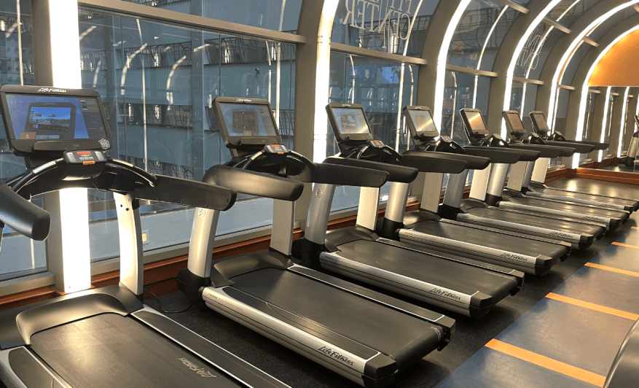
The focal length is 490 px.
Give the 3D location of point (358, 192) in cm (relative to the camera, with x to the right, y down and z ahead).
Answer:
(49, -1, 617)

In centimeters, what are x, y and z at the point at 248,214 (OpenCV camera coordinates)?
(-75, 21, 510)

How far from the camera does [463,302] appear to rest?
3.03 metres

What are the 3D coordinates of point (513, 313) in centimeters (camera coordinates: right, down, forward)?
(133, 81, 332)

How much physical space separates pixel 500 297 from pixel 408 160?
5.43ft

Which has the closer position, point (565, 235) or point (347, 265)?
point (347, 265)

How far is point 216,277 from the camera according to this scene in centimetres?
312

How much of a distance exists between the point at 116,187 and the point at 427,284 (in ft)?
6.62

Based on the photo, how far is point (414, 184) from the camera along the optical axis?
616 centimetres

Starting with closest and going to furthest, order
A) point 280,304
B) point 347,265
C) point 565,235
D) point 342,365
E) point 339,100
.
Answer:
point 342,365, point 280,304, point 347,265, point 565,235, point 339,100

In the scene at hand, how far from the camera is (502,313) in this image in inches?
130

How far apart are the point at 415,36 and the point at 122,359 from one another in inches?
202

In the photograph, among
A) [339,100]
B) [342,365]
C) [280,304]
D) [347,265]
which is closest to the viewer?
[342,365]

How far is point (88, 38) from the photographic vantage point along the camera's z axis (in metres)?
3.33

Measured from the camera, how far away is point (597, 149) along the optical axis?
6.98 m

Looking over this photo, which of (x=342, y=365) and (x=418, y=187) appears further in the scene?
(x=418, y=187)

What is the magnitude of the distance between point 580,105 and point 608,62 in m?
0.97

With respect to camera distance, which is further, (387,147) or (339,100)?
(339,100)

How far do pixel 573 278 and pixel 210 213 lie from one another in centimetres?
306

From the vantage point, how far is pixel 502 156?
4.91 meters

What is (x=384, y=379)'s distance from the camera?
7.13 ft

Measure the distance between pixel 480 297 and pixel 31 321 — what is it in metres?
2.48

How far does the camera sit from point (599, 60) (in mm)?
10047
